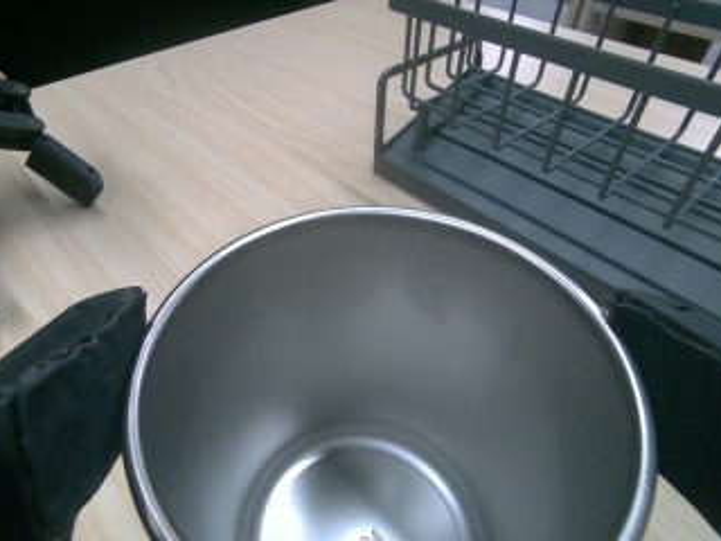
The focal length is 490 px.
How much distance separates the camera from pixel (388, 460)? No need to be exact.
0.11 meters.
How much distance separates the camera from pixel (307, 519)? No need to be exact.
0.10 meters.
How much distance separates the camera from pixel (598, 479)? No need to be exact.
0.08 meters.
How much distance separates the camera from pixel (472, 336)? No need to be exact.
0.10 meters.
How much distance separates the camera from pixel (46, 352)? No need to be exact.
0.06 meters.
